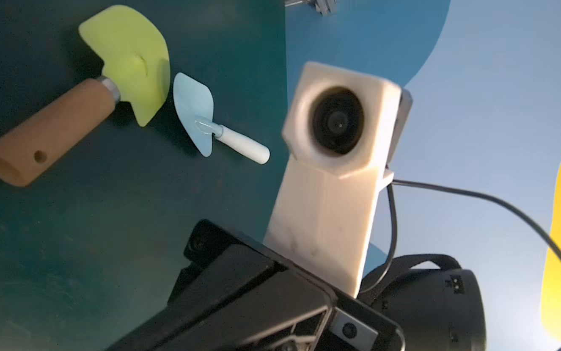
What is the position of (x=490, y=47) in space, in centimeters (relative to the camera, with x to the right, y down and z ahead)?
(38.6, -21.3, 56.0)

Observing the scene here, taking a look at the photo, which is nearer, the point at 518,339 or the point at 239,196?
the point at 239,196

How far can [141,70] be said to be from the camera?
9.54 inches

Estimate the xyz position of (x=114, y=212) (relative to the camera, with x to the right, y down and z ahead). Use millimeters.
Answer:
(-129, 28, 220)

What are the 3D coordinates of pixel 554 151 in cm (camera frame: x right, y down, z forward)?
(49.5, -3.8, 52.2)

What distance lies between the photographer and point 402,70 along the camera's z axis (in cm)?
60.8

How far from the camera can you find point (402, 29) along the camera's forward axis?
24.01 inches

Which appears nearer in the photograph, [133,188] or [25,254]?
[25,254]

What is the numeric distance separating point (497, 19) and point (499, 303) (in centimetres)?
50.0

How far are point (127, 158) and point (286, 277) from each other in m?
0.192

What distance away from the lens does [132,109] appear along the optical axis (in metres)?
0.246

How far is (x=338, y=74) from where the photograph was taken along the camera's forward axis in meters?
0.097

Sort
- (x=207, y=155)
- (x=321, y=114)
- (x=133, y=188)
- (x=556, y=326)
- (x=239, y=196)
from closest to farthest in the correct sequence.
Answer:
(x=321, y=114), (x=133, y=188), (x=207, y=155), (x=239, y=196), (x=556, y=326)

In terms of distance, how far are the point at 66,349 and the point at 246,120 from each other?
333 mm

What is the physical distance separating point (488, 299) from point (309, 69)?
0.664m

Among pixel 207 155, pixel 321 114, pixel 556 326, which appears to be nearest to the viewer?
pixel 321 114

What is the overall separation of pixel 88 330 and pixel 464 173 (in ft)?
2.084

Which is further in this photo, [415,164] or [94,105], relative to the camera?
[415,164]

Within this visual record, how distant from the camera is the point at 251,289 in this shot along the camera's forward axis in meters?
0.098

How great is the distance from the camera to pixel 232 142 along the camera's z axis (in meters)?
0.368

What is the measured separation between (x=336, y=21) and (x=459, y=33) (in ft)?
0.772

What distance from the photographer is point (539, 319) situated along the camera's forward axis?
20.30 inches

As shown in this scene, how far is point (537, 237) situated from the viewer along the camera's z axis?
0.523 m
